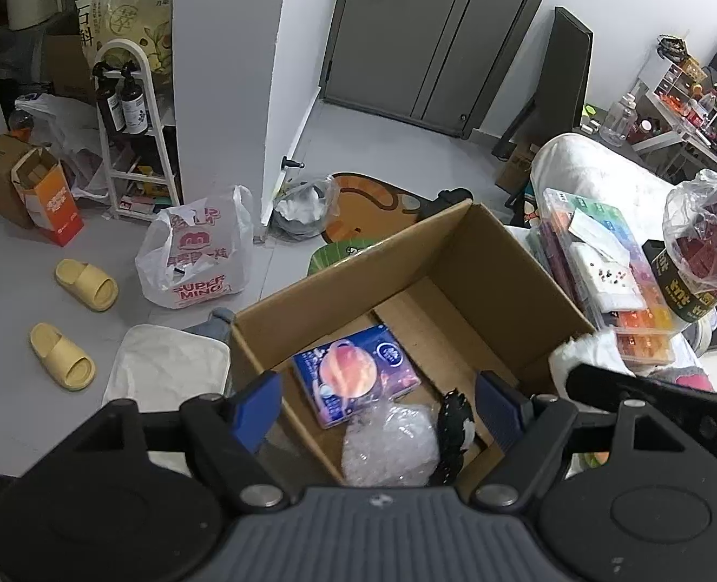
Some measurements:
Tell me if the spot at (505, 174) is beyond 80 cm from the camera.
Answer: Yep.
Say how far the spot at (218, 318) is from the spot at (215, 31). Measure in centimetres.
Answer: 72.0
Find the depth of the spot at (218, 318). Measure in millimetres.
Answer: 1044
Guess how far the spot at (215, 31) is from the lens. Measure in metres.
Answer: 0.677
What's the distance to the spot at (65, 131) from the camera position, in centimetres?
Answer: 90.2
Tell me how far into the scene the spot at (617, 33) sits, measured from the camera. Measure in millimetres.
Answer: 1208
